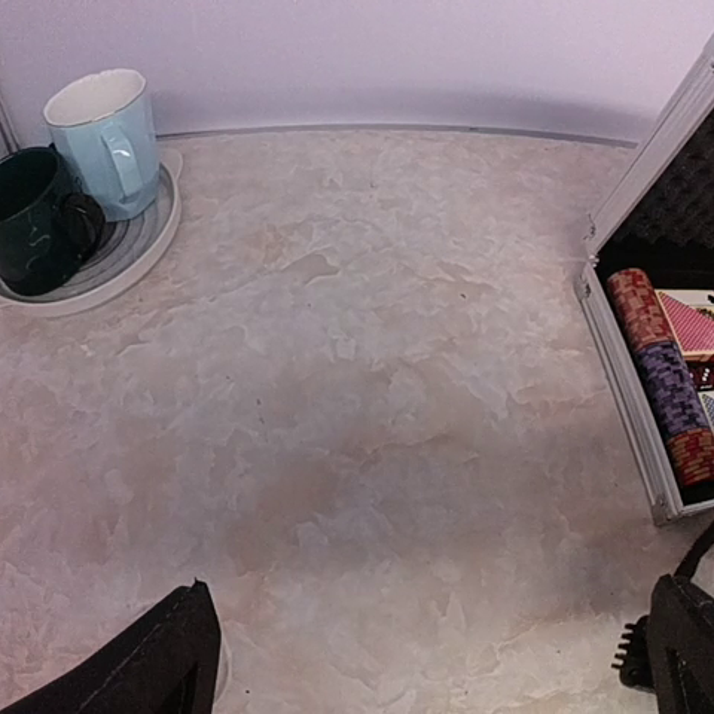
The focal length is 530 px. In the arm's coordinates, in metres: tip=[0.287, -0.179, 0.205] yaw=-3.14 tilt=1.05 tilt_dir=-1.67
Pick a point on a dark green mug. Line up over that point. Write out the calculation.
Dark green mug: at (33, 226)
Spot straight below the gripper: (369, 649)
Offset right in the image ≈ -0.252 m
Offset up in the image ≈ 0.226 m
Image right, in the arm's axes = (cos(yaw), sin(yaw)) = (cos(-3.14), sin(-3.14)) = (-1.000, -0.002)
Image up, in the arm's axes = (-sin(yaw), cos(yaw)) = (0.002, -1.000)
Move = offset right * image right + offset up * image up = -0.252 * (-1.000, -0.002) + 0.226 * (0.002, -1.000) = (0.252, -0.225) m
Target = tip + move = (0.287, -0.179) + (0.252, -0.225) = (0.539, -0.404) m
Length of the move = sqrt(0.252^2 + (-0.225)^2) = 0.338 m
Lined up before moving (within 0.02 m)? 0.338 >= 0.02, so no
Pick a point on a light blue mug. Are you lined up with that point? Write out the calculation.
Light blue mug: at (100, 122)
Spot straight below the gripper: (369, 649)
Offset right in the image ≈ -0.210 m
Offset up in the image ≈ 0.286 m
Image right, in the arm's axes = (cos(yaw), sin(yaw)) = (cos(-3.14), sin(-3.14)) = (-1.000, -0.002)
Image up, in the arm's axes = (-sin(yaw), cos(yaw)) = (0.002, -1.000)
Move = offset right * image right + offset up * image up = -0.210 * (-1.000, -0.002) + 0.286 * (0.002, -1.000) = (0.211, -0.286) m
Target = tip + move = (0.287, -0.179) + (0.211, -0.286) = (0.498, -0.465) m
Length of the move = sqrt(0.211^2 + (-0.286)^2) = 0.355 m
Lined up (within 0.02 m)? 0.355 >= 0.02, so no
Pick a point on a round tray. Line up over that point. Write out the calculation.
Round tray: at (136, 244)
Spot straight below the gripper: (369, 649)
Offset right in the image ≈ -0.202 m
Offset up in the image ≈ 0.274 m
Image right, in the arm's axes = (cos(yaw), sin(yaw)) = (cos(-3.14), sin(-3.14)) = (-1.000, -0.002)
Image up, in the arm's axes = (-sin(yaw), cos(yaw)) = (0.002, -1.000)
Move = offset right * image right + offset up * image up = -0.202 * (-1.000, -0.002) + 0.274 * (0.002, -1.000) = (0.203, -0.274) m
Target = tip + move = (0.287, -0.179) + (0.203, -0.274) = (0.490, -0.453) m
Length of the move = sqrt(0.203^2 + (-0.274)^2) = 0.341 m
Lined up before moving (within 0.02 m)? 0.341 >= 0.02, so no
